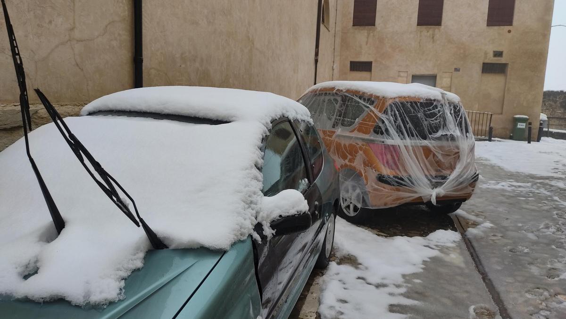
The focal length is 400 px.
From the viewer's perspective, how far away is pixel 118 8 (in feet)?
14.3

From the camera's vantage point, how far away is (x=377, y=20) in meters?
18.4

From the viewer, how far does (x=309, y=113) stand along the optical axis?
11.1 ft

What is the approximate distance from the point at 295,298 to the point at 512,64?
59.3 ft

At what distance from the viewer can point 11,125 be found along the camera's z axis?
3303 millimetres

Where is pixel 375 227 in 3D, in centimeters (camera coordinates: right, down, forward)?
(115, 84, 496)

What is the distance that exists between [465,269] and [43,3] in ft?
15.1

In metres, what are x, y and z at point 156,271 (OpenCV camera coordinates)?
(-0.46, 0.41, 1.46)

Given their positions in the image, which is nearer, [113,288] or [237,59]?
[113,288]

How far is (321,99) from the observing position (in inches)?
223

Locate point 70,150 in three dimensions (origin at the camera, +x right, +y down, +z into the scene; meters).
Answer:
(-1.11, -0.05, 2.08)

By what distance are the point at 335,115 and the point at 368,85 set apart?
565 millimetres

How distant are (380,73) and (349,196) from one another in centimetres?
1483

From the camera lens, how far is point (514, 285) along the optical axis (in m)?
3.60

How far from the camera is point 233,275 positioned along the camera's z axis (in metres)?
1.55

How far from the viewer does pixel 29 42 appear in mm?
3473

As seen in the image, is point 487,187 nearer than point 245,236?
No

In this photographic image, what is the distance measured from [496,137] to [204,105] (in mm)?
17809

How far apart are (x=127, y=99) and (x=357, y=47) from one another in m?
17.4

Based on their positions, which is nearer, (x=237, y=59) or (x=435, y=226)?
(x=435, y=226)

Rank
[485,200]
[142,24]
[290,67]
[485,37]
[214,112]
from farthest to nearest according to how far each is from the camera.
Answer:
1. [485,37]
2. [290,67]
3. [485,200]
4. [142,24]
5. [214,112]

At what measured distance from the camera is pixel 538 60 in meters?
16.7

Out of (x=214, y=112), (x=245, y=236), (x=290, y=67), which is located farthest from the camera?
(x=290, y=67)
